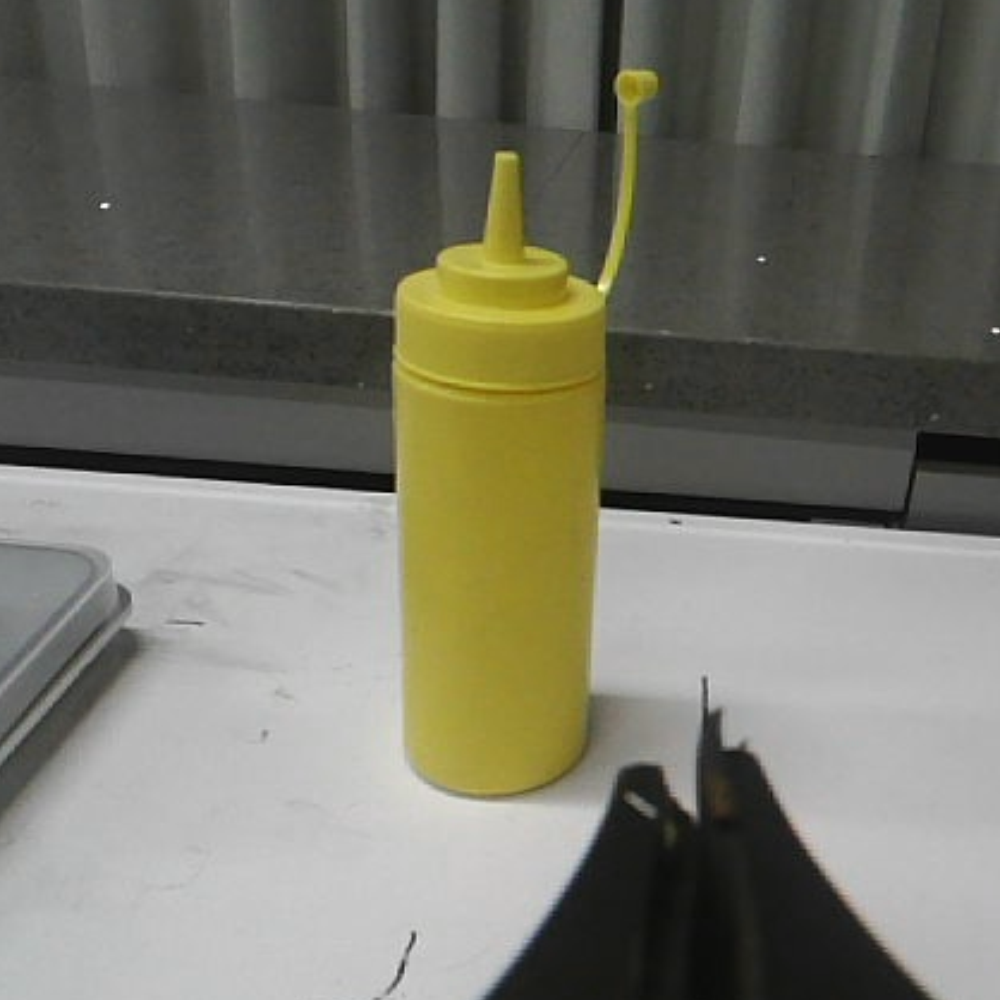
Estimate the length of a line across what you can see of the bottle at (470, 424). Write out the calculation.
Actual span ≈ 6.3 cm
Endpoints: (392, 416), (604, 439)
Apparent span = √((604 − 392)² + (439 − 416)²) = 213 px
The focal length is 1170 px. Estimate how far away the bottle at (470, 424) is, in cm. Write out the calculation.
Distance from the camera = focal length × actual span / apparent span = 1170 × 6.3 / 213 = 34.6 cm
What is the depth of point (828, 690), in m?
0.468
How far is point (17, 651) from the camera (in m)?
0.384
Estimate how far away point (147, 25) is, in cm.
110.4
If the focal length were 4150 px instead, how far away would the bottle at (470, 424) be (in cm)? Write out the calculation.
Distance from the camera = focal length × actual span / apparent span = 4150 × 6.3 / 213 = 122.7 cm
